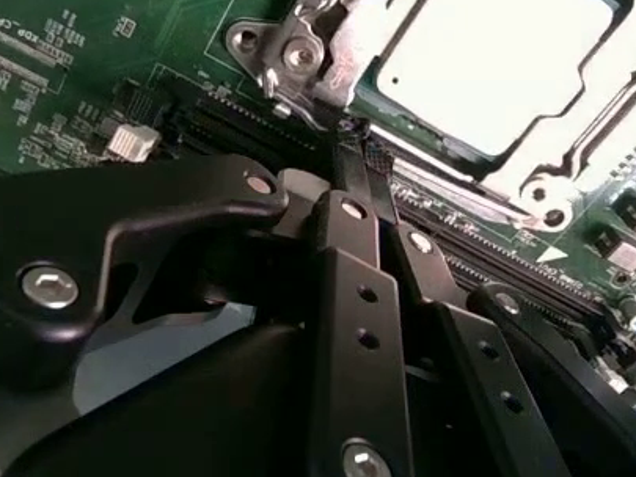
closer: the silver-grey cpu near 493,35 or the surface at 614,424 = the surface at 614,424
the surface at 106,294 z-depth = 7.5 centimeters
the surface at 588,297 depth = 18.5 centimeters
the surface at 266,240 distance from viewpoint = 10.9 centimeters
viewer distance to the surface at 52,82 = 14.7 centimeters
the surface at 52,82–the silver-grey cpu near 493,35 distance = 10.4 centimeters
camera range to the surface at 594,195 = 16.7 centimeters
